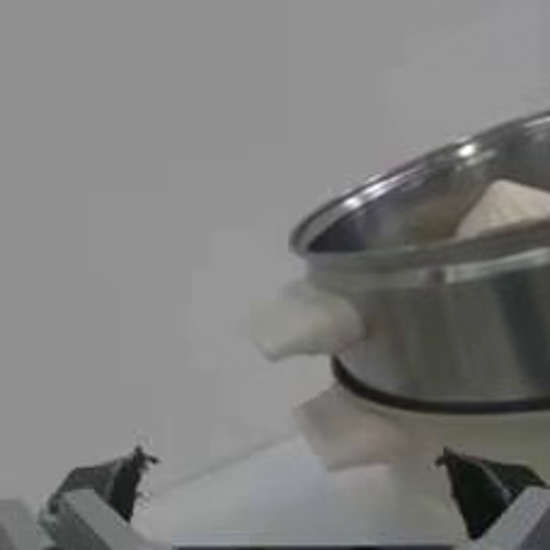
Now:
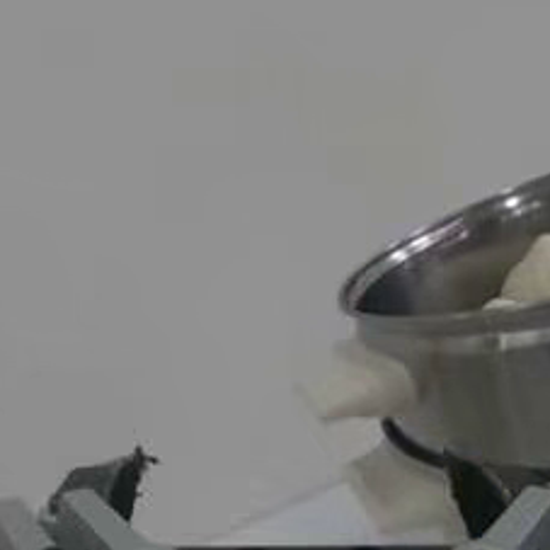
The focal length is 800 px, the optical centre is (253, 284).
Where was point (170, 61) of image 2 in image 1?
[127, 8]
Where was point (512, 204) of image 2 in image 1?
[466, 153]
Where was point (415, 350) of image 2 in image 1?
[363, 287]
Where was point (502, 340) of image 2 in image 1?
[448, 273]
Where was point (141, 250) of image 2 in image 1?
[98, 201]
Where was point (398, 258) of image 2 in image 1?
[352, 204]
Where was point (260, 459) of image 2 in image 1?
[219, 411]
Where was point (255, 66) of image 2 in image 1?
[214, 14]
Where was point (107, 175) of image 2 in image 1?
[63, 124]
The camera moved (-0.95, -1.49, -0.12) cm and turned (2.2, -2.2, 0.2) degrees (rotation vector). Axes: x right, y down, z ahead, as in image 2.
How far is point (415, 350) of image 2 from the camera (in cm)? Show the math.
Same point in image 1: (363, 287)
Lens distortion: small
Without the rotation = (363, 287) rotated by (-2.2, 2.2, -0.2) degrees = (395, 317)
Disparity in y = 317 - 350 = -33 px
Pixels from centre = 317 - 284 = 33 px
Depth = (focal length * move down - pixels from centre * move ahead) / disparity = (800 * (-1.49) - 33 * (-0.12)) / (-33) = (-1192 - (-3.96)) / (-33) = -1188.04 / (-33) = 36.0 cm
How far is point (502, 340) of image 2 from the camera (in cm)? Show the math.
Same point in image 1: (448, 273)
Lens distortion: small
Without the rotation = (448, 273) rotated by (-2.2, 2.2, -0.2) degrees = (481, 303)
Disparity in y = 303 - 340 = -37 px
Pixels from centre = 303 - 284 = 19 px
Depth = (focal length * move down - pixels from centre * move ahead) / disparity = (800 * (-1.49) - 19 * (-0.12)) / (-37) = (-1192 - (-2.28)) / (-37) = -1189.72 / (-37) = 32.2 cm
